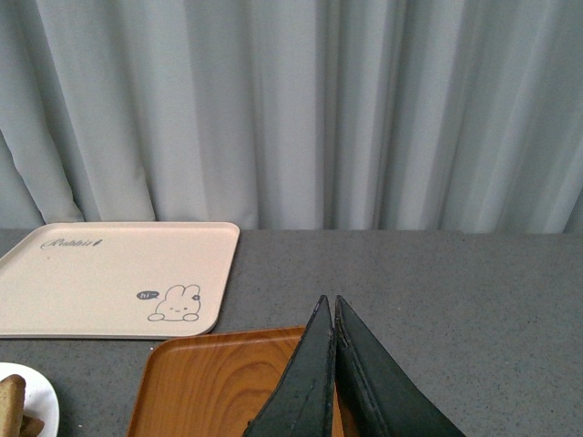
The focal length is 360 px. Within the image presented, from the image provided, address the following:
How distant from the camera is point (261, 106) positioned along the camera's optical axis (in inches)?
22.98

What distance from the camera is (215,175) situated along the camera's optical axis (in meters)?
0.62

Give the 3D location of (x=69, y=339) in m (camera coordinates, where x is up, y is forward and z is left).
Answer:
(-0.149, 0.461, 0.285)

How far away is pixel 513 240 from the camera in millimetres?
641

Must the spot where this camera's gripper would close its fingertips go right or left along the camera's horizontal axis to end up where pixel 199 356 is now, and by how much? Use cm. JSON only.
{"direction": "left", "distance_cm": 11.8}

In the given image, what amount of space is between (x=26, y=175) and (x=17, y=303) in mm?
220

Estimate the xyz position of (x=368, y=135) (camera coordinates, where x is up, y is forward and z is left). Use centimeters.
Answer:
(14.4, 59.5, -12.5)

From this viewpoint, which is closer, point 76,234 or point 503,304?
point 503,304

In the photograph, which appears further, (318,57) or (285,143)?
(285,143)

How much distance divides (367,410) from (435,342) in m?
0.43

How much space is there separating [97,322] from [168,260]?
146mm

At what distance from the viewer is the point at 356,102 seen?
0.58 metres

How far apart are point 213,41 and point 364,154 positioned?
0.29m

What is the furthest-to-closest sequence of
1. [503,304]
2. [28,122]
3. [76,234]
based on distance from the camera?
[76,234], [28,122], [503,304]

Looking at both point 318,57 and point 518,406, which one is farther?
point 318,57

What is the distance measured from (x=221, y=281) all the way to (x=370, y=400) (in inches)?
19.65

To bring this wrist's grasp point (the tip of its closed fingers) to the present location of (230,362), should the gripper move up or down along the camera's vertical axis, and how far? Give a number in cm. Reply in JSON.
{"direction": "down", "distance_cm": 14.1}

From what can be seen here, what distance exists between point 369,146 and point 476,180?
8.40 inches

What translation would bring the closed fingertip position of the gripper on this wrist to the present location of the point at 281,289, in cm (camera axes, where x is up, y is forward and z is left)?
(-7.6, 43.9, 2.4)

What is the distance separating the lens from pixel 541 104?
57.3 centimetres

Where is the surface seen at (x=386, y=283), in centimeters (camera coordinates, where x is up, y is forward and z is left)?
(-9.1, 54.6, -14.2)

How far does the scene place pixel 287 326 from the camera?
1.554 feet

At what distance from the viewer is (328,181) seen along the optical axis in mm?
650

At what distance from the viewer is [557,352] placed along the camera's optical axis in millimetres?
430

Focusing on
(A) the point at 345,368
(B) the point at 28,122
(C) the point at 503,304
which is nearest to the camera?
(A) the point at 345,368

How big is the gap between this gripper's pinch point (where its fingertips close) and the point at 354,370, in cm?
2.9

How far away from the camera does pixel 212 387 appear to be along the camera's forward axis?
15.57 inches
